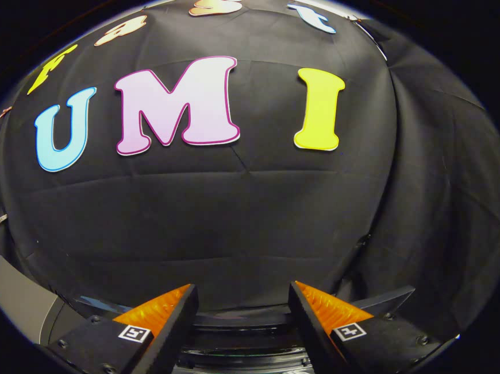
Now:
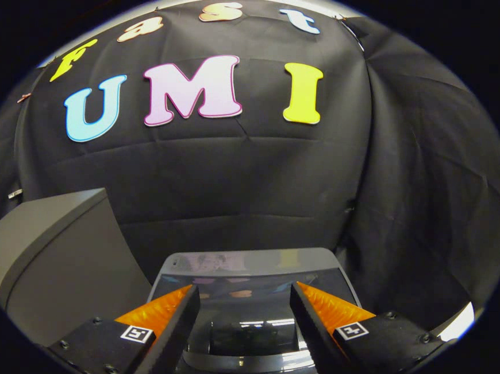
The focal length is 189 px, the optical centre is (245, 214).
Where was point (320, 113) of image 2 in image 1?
[339, 137]
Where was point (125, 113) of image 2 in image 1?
[95, 138]
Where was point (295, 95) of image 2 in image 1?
[310, 112]
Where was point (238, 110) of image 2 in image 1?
[235, 135]
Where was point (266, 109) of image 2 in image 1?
[273, 132]
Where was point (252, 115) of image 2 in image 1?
[253, 140]
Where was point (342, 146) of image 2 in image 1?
[361, 177]
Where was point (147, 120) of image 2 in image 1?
[120, 148]
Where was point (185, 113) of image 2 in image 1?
[166, 139]
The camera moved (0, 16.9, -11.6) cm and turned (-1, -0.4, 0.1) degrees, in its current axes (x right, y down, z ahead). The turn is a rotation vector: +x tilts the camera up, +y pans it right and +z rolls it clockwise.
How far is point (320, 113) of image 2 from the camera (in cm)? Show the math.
Match in image 1: (339, 137)
Lens distortion: too large to triangulate
Depth by eye ≈ 58.8 cm
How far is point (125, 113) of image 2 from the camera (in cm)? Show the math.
Match in image 1: (95, 138)
Lens distortion: too large to triangulate
Depth by eye ≈ 50.9 cm
